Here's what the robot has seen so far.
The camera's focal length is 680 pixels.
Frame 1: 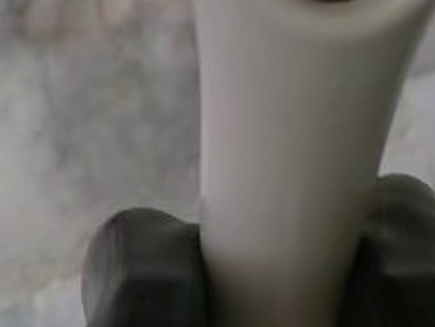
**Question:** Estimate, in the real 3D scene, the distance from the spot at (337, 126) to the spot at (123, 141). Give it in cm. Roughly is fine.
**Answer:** 57

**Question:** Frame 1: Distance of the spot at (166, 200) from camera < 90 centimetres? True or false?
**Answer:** True

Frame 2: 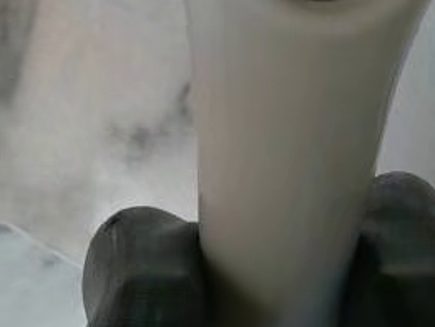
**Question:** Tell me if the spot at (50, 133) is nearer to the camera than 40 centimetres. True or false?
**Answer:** False

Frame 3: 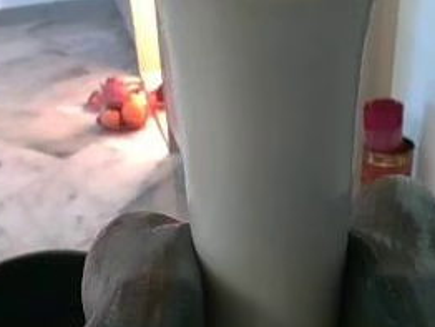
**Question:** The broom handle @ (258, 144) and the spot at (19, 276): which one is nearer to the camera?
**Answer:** broom handle @ (258, 144)

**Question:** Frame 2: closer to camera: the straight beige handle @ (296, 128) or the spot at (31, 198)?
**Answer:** straight beige handle @ (296, 128)

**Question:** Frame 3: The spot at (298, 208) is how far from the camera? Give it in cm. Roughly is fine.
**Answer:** 8

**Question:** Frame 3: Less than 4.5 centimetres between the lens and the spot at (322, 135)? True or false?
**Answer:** False

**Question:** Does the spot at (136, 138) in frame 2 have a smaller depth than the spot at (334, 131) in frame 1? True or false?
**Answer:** False

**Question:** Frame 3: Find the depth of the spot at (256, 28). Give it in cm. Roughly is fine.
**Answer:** 7

